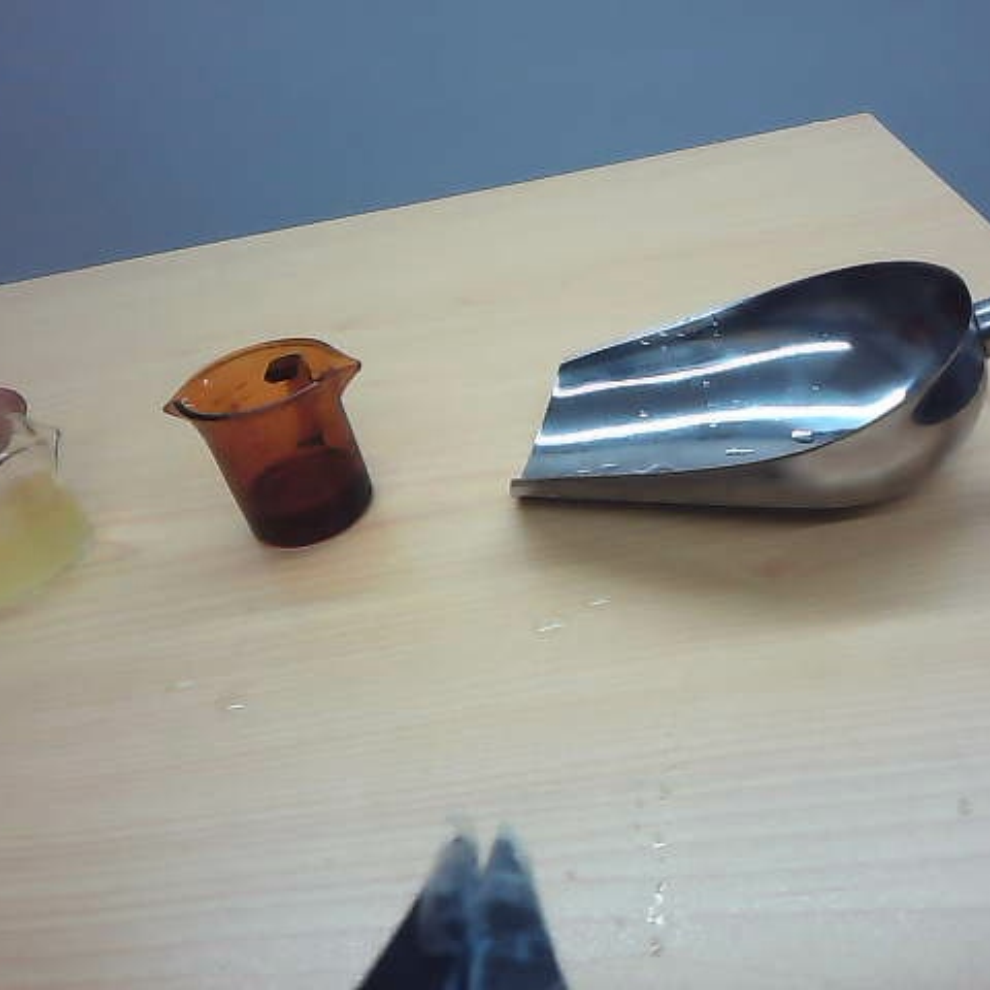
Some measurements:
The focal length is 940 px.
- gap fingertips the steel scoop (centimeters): 27.0
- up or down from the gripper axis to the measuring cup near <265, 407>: down
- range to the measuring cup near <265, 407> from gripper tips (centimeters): 25.7
